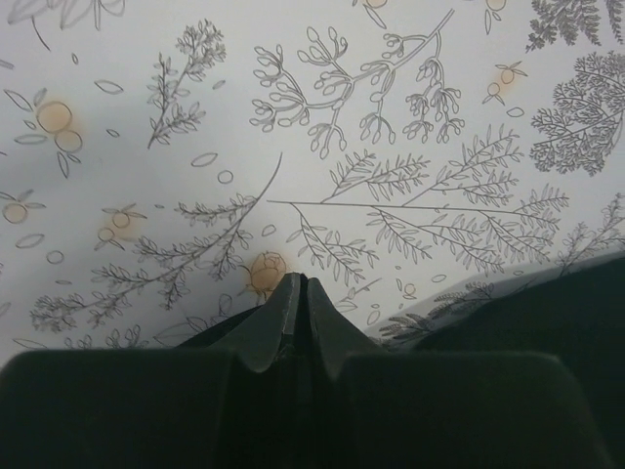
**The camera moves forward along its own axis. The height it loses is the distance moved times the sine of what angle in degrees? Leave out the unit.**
73

